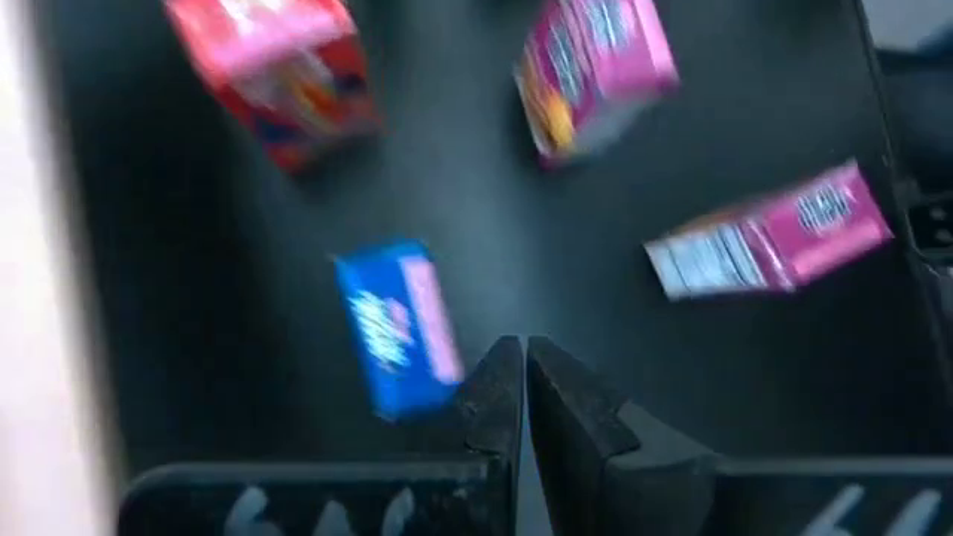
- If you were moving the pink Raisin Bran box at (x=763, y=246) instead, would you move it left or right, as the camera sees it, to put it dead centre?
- Left.
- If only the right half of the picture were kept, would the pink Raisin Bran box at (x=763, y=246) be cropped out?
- No.
